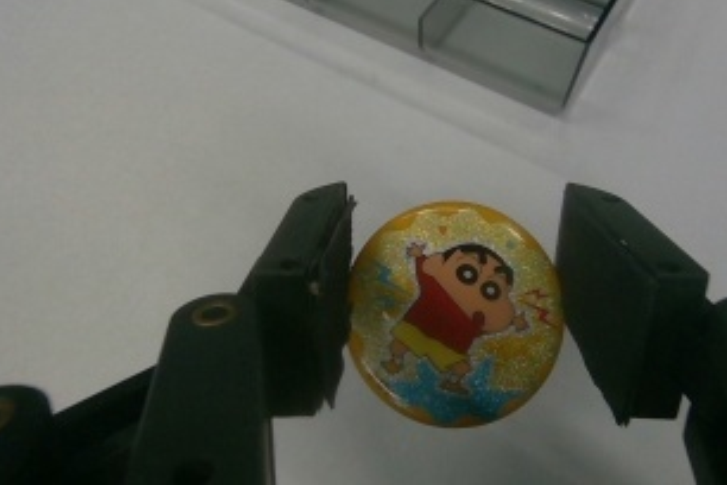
Operator: Planning a pinch grasp on the round badge: how wide is it (cm)?
Robot: 3.5
